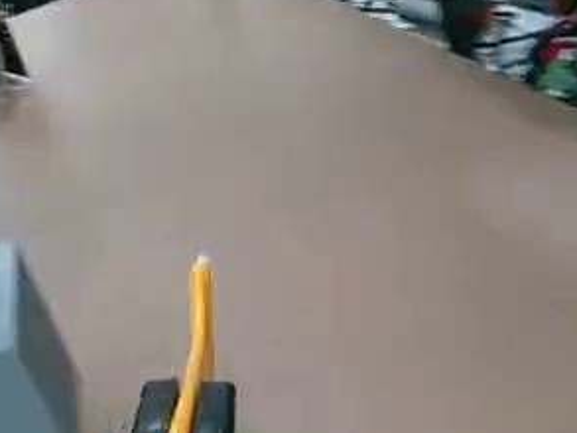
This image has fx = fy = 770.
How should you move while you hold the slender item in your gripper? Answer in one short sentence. Keep a steady grip and move slowly so its free end doesn't bump into anything.
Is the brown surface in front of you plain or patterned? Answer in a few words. Plain, with no clear pattern
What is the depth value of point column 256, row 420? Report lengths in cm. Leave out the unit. 34.4
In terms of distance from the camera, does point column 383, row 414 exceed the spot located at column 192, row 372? yep
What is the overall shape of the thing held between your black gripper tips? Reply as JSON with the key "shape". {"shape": "long and thin"}
